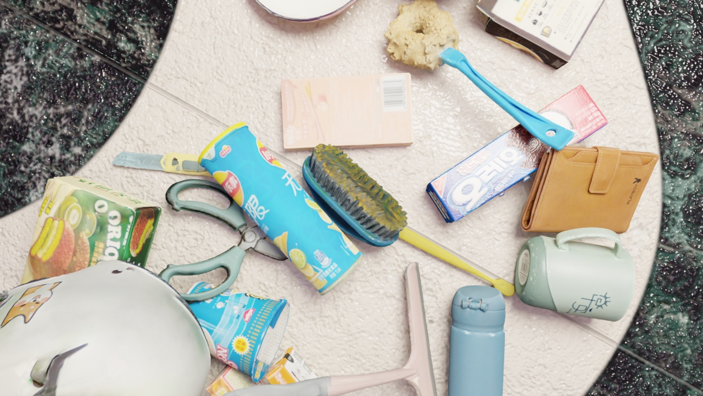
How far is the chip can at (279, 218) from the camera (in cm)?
58.4
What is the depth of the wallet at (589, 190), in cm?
56.5
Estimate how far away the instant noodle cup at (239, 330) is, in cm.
59.2
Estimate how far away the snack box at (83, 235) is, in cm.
59.3
